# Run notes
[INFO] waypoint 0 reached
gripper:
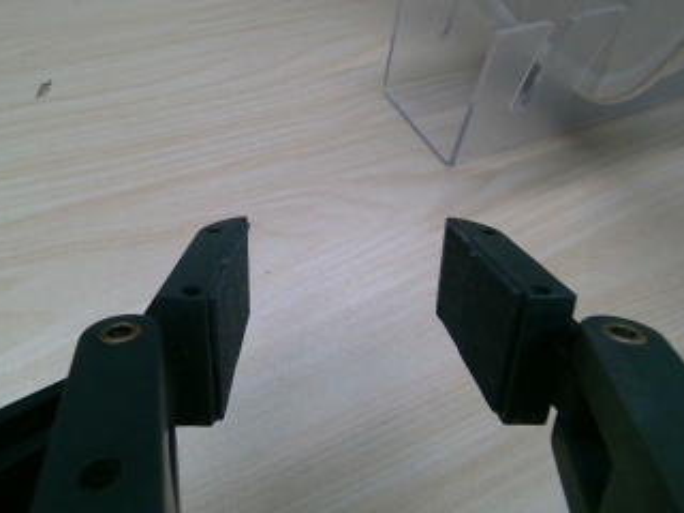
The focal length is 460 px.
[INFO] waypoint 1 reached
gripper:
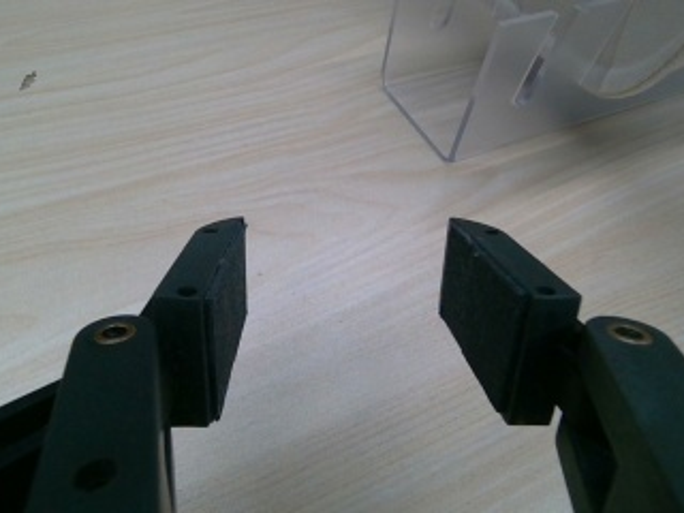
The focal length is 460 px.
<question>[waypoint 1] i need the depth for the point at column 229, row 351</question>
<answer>89 mm</answer>
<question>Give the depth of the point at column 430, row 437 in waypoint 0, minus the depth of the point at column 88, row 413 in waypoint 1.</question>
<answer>95 mm</answer>
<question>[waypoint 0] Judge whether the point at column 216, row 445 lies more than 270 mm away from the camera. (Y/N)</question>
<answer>N</answer>
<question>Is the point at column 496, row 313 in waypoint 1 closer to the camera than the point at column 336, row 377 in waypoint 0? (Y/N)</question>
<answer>Y</answer>
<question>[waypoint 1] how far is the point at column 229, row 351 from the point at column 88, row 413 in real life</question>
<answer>36 mm</answer>
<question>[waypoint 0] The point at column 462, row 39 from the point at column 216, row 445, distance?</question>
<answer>229 mm</answer>
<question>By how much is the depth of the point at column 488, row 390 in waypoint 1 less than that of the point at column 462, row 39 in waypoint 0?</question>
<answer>157 mm</answer>
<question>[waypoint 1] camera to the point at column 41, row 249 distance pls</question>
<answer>170 mm</answer>
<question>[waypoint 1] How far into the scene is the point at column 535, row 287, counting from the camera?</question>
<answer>80 mm</answer>
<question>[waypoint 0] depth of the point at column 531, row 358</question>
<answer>83 mm</answer>
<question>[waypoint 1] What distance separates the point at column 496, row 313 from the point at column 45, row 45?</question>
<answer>279 mm</answer>
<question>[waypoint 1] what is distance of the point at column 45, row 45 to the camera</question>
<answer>244 mm</answer>
